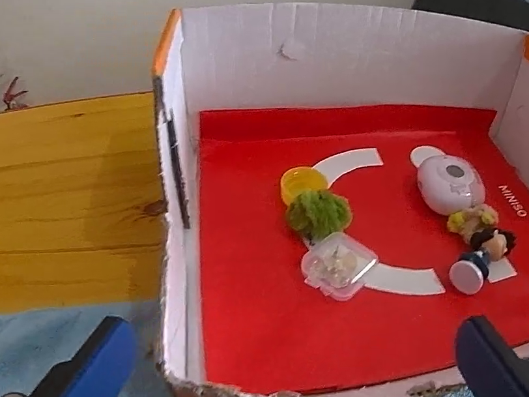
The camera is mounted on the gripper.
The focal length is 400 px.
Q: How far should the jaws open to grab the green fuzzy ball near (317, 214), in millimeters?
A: About 37 mm
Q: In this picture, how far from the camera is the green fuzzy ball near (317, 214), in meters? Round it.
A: About 0.22 m
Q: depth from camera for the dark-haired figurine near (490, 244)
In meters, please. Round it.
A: About 0.22 m
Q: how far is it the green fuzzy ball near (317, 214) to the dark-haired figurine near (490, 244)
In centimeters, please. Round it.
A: About 11 cm
